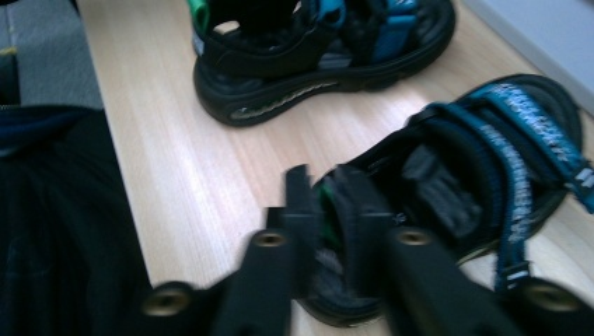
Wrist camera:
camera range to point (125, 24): 28 cm.
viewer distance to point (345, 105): 23 cm.
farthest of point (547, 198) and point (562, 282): Point (562, 282).
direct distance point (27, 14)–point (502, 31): 176 cm.
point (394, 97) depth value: 23 cm.
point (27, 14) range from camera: 128 cm.
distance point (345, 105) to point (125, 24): 22 cm.
